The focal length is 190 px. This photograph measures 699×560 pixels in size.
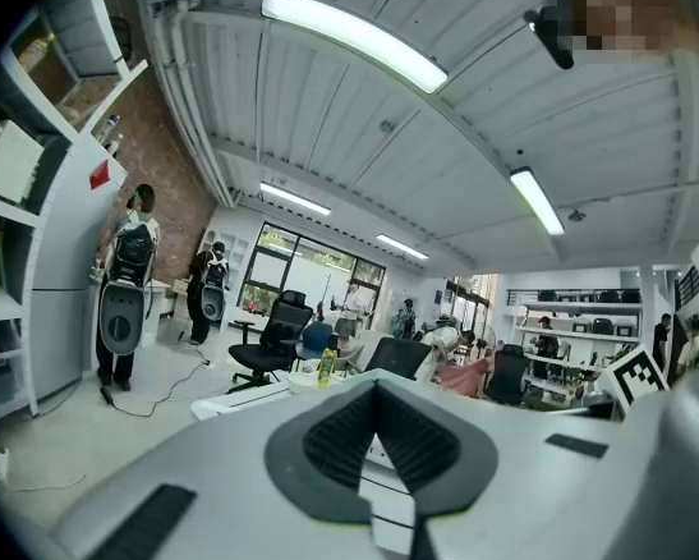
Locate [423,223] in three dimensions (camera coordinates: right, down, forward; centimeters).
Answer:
(129.3, -102.1, 318.6)

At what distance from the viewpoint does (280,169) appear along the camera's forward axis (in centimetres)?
255.7

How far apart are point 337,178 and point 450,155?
161.5cm

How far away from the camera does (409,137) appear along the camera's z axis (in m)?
1.657

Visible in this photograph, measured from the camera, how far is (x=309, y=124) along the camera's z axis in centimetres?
184.5

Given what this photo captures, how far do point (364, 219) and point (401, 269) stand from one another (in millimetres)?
1802

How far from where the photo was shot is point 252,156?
241.5 cm

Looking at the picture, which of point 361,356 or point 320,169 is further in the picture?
point 320,169

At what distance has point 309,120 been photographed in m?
1.788

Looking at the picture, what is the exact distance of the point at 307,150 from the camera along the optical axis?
227.0 centimetres

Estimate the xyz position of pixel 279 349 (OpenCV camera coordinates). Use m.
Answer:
(-0.724, 0.700, 1.861)

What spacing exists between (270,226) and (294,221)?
0.566 m

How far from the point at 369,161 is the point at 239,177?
2.539 metres

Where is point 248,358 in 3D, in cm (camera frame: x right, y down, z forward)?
(-86.7, 65.5, 149.3)

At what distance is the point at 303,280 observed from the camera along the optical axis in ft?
14.123

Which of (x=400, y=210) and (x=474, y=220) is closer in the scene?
(x=474, y=220)

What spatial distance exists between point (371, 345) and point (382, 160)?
2133 millimetres

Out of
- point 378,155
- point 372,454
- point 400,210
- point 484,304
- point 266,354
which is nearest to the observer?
point 372,454

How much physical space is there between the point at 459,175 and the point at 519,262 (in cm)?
252.5

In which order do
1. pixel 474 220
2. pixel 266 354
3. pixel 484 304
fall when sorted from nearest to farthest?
pixel 266 354
pixel 474 220
pixel 484 304

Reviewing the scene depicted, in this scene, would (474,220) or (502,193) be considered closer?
(502,193)

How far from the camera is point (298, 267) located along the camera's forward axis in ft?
14.066

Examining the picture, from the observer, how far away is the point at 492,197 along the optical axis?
1.947m
